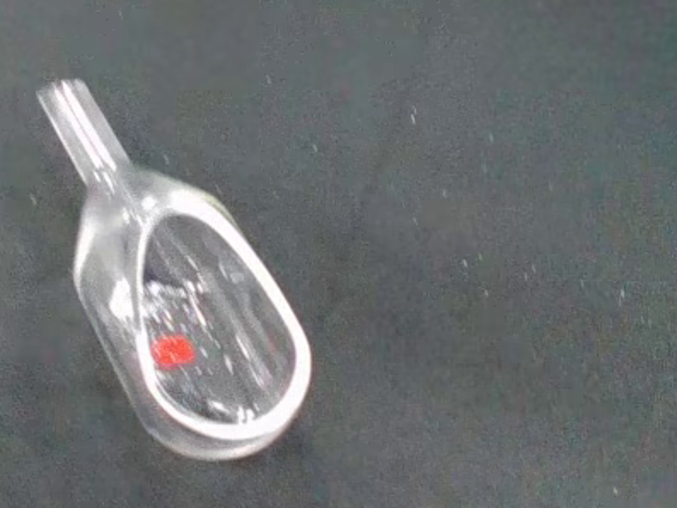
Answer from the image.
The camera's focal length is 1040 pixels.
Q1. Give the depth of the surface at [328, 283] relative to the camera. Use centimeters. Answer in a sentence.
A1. Relative to the camera, the surface at [328, 283] sits at a depth of 24.2 cm.

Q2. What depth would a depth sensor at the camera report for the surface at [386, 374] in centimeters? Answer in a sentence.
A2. From where the picture was taken, the surface at [386, 374] is about 22.8 cm away.

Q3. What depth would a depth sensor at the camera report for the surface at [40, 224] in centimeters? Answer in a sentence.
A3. The surface at [40, 224] is at a depth of 23.4 cm.

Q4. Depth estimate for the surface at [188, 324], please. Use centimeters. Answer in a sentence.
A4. Measured from the camera, the surface at [188, 324] is 22.2 cm away.

